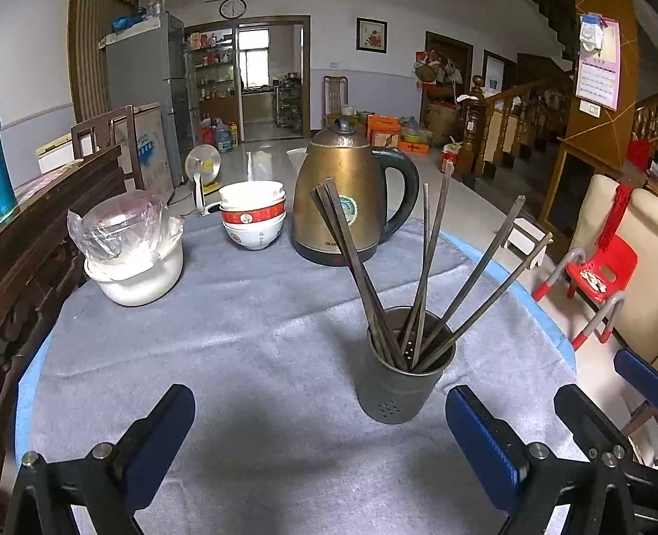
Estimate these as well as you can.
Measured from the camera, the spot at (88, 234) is 31.7 centimeters away.
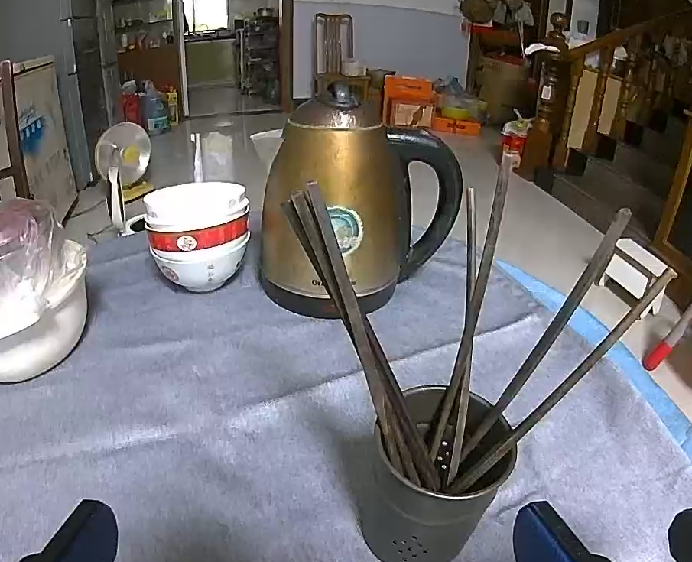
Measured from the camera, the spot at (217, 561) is 25.8 centimeters away.
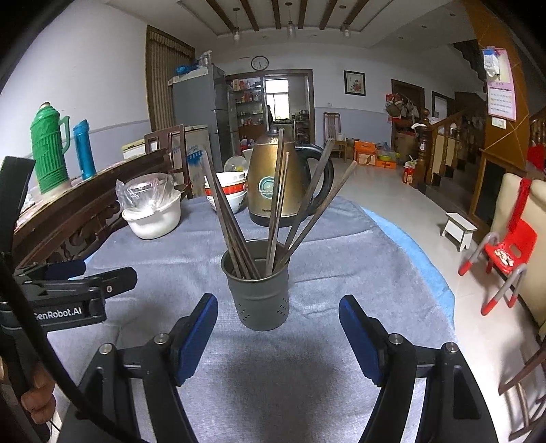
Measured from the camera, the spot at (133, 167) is 64.4 centimeters away.
